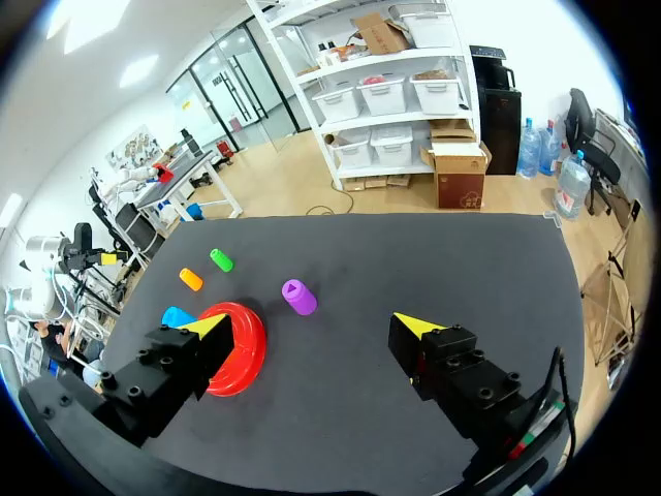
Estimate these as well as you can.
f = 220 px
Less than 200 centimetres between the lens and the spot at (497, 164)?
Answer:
Yes
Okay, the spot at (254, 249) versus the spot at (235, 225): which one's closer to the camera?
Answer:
The spot at (254, 249)
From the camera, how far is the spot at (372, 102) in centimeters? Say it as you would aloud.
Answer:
One hundred twenty centimetres
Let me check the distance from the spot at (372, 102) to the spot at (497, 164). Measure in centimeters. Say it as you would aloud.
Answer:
One hundred five centimetres
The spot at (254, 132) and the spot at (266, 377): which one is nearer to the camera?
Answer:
The spot at (266, 377)
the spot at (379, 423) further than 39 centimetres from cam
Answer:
No
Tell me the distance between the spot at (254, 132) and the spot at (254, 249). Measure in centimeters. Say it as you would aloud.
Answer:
Four hundred forty-one centimetres
